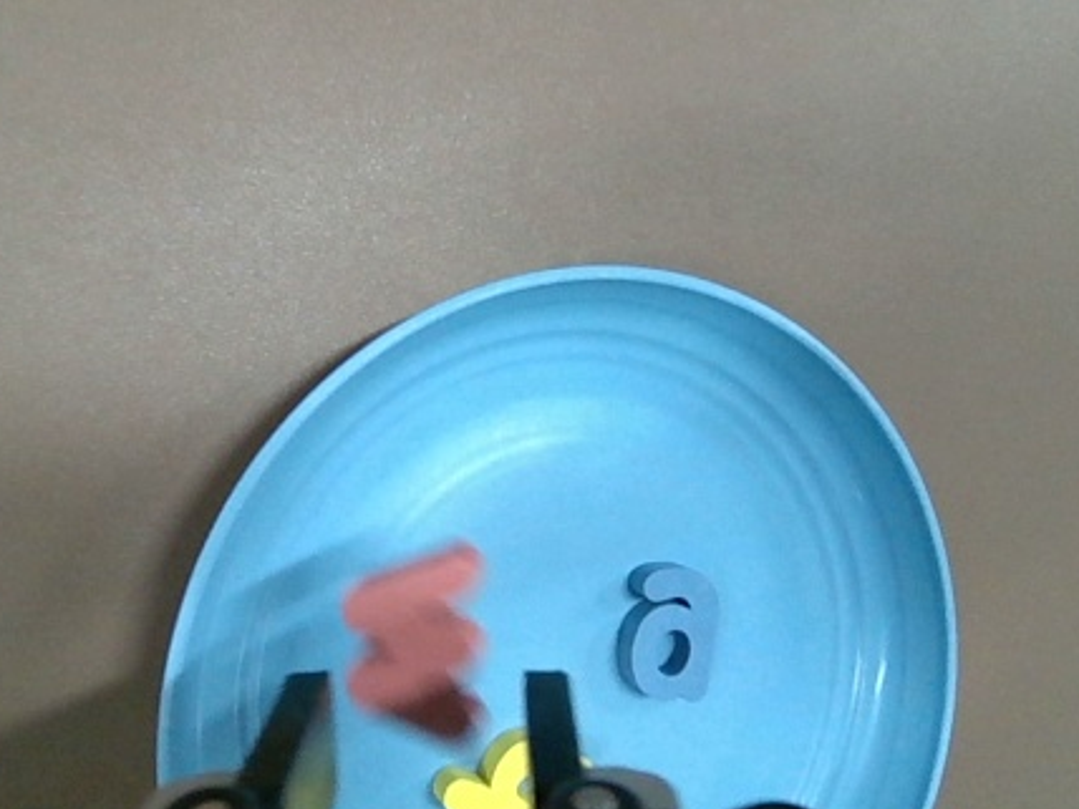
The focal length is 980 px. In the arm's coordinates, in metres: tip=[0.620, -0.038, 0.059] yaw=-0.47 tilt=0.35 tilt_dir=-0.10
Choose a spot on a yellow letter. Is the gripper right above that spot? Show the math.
Yellow letter: at (495, 792)
Where the gripper would land: (359, 636)
Error right in the image ≈ 0.031 m
Error up in the image ≈ -0.038 m
Image right, in the arm's axes = (cos(yaw), sin(yaw)) = (cos(-0.47), sin(-0.47)) = (0.892, -0.453)
Image up, in the arm's axes = (-sin(yaw), cos(yaw)) = (0.453, 0.892)
Move = error right · image right + error up · image up = 0.031 · (0.892, -0.453) + (-0.038) · (0.453, 0.892) = (0.010, -0.048) m
Goal = tip + move = (0.620, -0.038) + (0.010, -0.048) = (0.630, -0.086) m
Length of the move = √(0.010² + (-0.048)²) = 0.049 m
Lined up (within 0.02 m)? 0.049 ≥ 0.02, so no
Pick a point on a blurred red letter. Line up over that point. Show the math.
Blurred red letter: at (419, 638)
Where the gripper would land: (359, 636)
Error right in the image ≈ 0.014 m
Error up in the image ≈ -0.002 m
Image right, in the arm's axes = (cos(yaw), sin(yaw)) = (cos(-0.47), sin(-0.47)) = (0.892, -0.453)
Image up, in the arm's axes = (-sin(yaw), cos(yaw)) = (0.453, 0.892)
Move = error right · image right + error up · image up = 0.014 · (0.892, -0.453) + (-0.002) · (0.453, 0.892) = (0.012, -0.008) m
Goal = tip + move = (0.620, -0.038) + (0.012, -0.008) = (0.632, -0.046) m
Length of the move = √(0.012² + (-0.008)²) = 0.014 m
Already lined up (within 0.02 m)? 0.014 < 0.02, so yes
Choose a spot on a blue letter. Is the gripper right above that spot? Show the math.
Blue letter: at (664, 633)
Where the gripper would land: (359, 636)
Error right in the image ≈ 0.077 m
Error up in the image ≈ -0.007 m
Image right, in the arm's axes = (cos(yaw), sin(yaw)) = (cos(-0.47), sin(-0.47)) = (0.892, -0.453)
Image up, in the arm's axes = (-sin(yaw), cos(yaw)) = (0.453, 0.892)
Move = error right · image right + error up · image up = 0.077 · (0.892, -0.453) + (-0.007) · (0.453, 0.892) = (0.066, -0.041) m
Goal = tip + move = (0.620, -0.038) + (0.066, -0.041) = (0.686, -0.079) m
Length of the move = √(0.066² + (-0.041)²) = 0.078 m
Lined up (within 0.02 m)? 0.078 ≥ 0.02, so no
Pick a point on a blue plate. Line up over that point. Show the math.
Blue plate: at (692, 412)
Where the gripper would land: (359, 636)
Error right in the image ≈ 0.086 m
Error up in the image ≈ 0.048 m
Image right, in the arm's axes = (cos(yaw), sin(yaw)) = (cos(-0.47), sin(-0.47)) = (0.892, -0.453)
Image up, in the arm's axes = (-sin(yaw), cos(yaw)) = (0.453, 0.892)
Move = error right · image right + error up · image up = 0.086 · (0.892, -0.453) + 0.048 · (0.453, 0.892) = (0.098, 0.004) m
Goal = tip + move = (0.620, -0.038) + (0.098, 0.004) = (0.718, -0.034) m
Length of the move = √(0.098² + 0.004²) = 0.098 m
Already lined up (within 0.02 m)? 0.098 ≥ 0.02, so no
